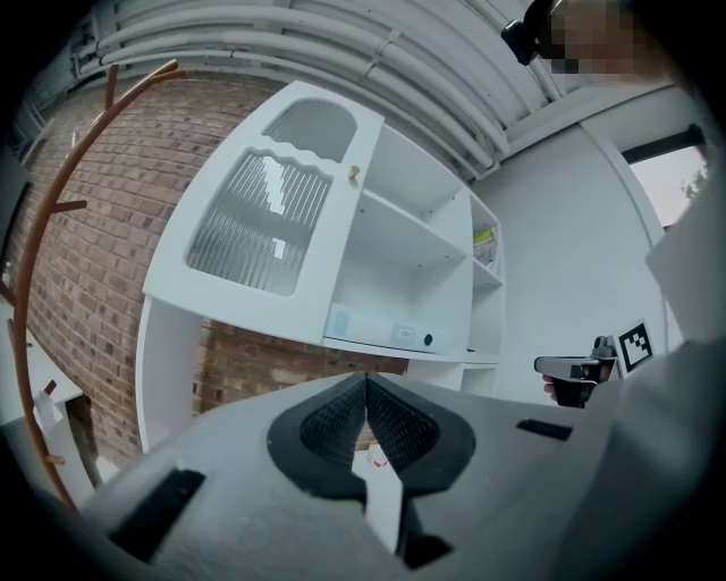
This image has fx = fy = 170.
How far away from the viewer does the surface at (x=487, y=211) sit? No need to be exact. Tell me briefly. Estimated at 61 centimetres.
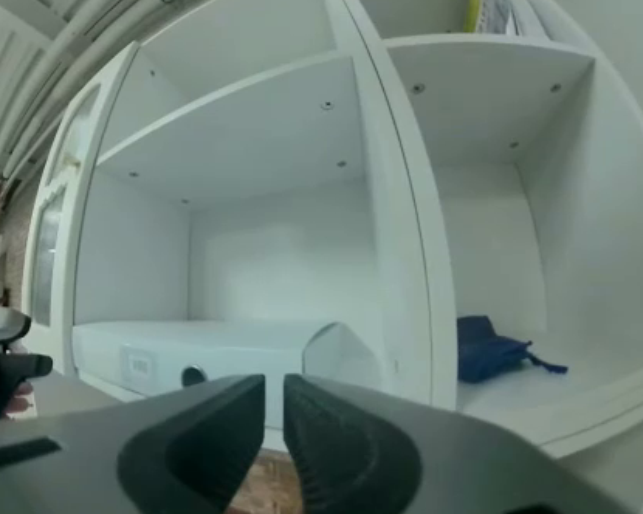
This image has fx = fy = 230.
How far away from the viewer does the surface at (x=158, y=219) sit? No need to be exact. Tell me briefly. Estimated at 37 centimetres.
